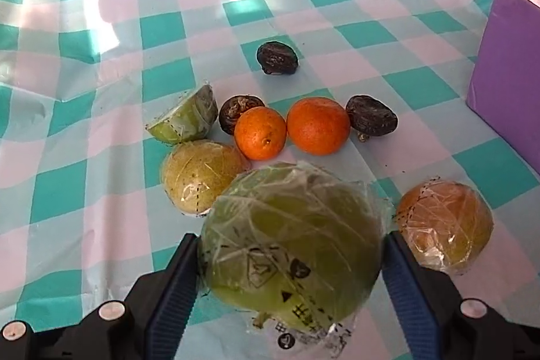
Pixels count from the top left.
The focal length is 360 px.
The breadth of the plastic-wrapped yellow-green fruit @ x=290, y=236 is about 2.1 in.
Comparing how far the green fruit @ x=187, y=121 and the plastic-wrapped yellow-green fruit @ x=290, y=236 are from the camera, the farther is the green fruit.
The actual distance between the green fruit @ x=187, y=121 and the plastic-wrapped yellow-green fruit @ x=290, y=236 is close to 7.0 in.
